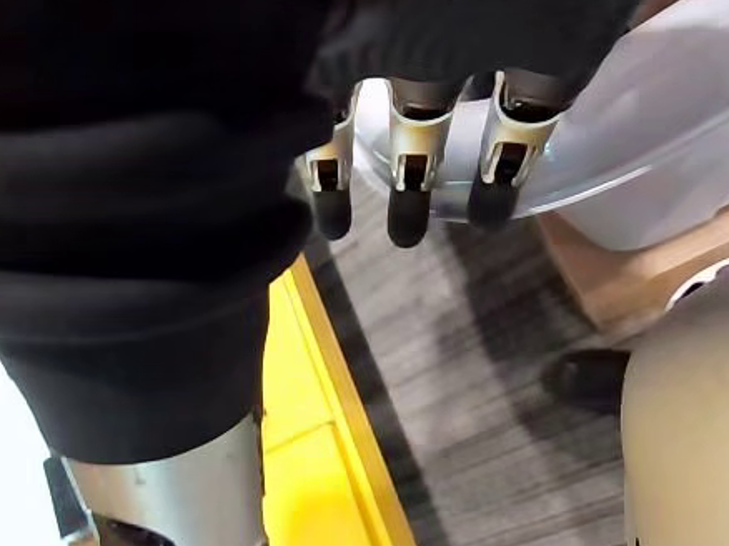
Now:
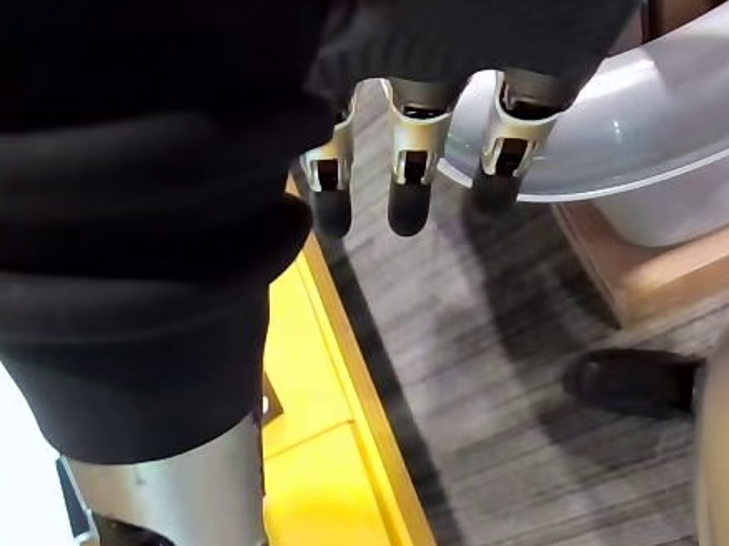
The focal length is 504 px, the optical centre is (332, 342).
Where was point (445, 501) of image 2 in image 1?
[428, 500]
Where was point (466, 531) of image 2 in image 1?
[450, 530]
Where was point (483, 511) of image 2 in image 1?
[466, 510]
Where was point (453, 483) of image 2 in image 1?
[437, 482]
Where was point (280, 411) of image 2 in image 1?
[263, 413]
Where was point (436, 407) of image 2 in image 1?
[421, 407]
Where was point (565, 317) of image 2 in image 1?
[544, 318]
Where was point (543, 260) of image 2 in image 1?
[521, 262]
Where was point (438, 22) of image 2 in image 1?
on the gripper
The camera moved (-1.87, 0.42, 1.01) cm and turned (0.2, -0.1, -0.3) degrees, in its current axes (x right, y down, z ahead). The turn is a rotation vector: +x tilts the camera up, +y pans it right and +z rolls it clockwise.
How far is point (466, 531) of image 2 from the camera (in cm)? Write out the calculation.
Same point in image 1: (450, 530)
Lens distortion: small
Corrected for the turn = (450, 530) rotated by (-0.2, 0.1, 0.3) degrees = (450, 533)
Parallax in x = 450 - 466 = -16 px
Pixels from centre = 450 - 332 = 118 px
Depth = (focal length × move right - pixels from centre × move ahead) / parallax = (504 × (-1.87) - 118 × 1.01) / (-16) = (-942.48 - 119.18) / (-16) = -1061.66 / (-16) = 66.4 cm
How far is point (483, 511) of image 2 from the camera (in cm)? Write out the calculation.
Same point in image 1: (466, 510)
Lens distortion: small
Corrected for the turn = (466, 510) rotated by (-0.2, 0.1, 0.3) degrees = (466, 513)
Parallax in x = 466 - 483 = -17 px
Pixels from centre = 466 - 332 = 134 px
Depth = (focal length × move right - pixels from centre × move ahead) / parallax = (504 × (-1.87) - 134 × 1.01) / (-17) = (-942.48 - 135.34) / (-17) = -1077.82 / (-17) = 63.4 cm
